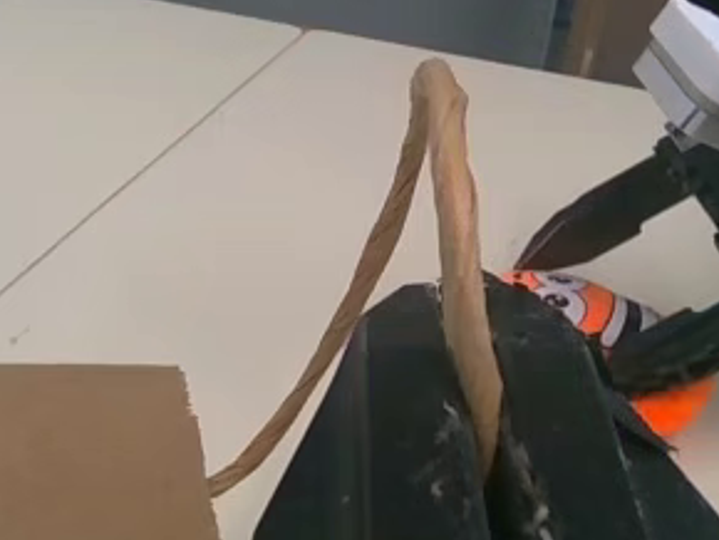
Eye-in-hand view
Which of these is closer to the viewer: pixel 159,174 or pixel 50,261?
pixel 50,261
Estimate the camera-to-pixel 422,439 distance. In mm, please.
about 65 mm
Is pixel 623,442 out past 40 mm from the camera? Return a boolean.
true
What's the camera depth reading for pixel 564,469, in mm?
about 62 mm
